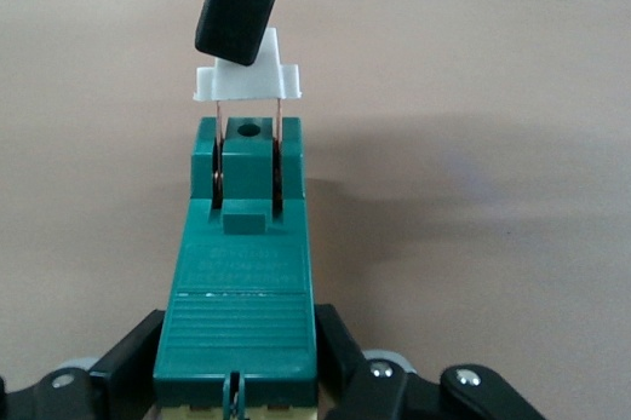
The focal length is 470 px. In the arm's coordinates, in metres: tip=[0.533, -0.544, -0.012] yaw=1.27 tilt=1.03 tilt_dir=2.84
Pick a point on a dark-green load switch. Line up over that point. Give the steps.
Dark-green load switch: at (235, 268)
Going straight down, the gripper lands at: (243, 327)
Gap right in the picture: about 0.000 m
Gap up in the picture: about 0.000 m
Picture right, in the arm's axes = (cos(yaw), sin(yaw)) = (cos(1.27), sin(1.27)) = (0.296, 0.955)
Picture up, in the arm's axes = (-sin(yaw), cos(yaw)) = (-0.955, 0.296)
Move = gap right * picture right + gap up * picture up = 0.000 * (0.296, 0.955) + 0.000 * (-0.955, 0.296) = (0.000, 0.000) m
Goal = tip + move = (0.533, -0.544) + (0.000, 0.000) = (0.533, -0.544) m
Length of the move = sqrt(0.000^2 + 0.000^2) = 0.000 m
Lined up to begin with (within 0.02 m)? 0.000 < 0.02, so yes
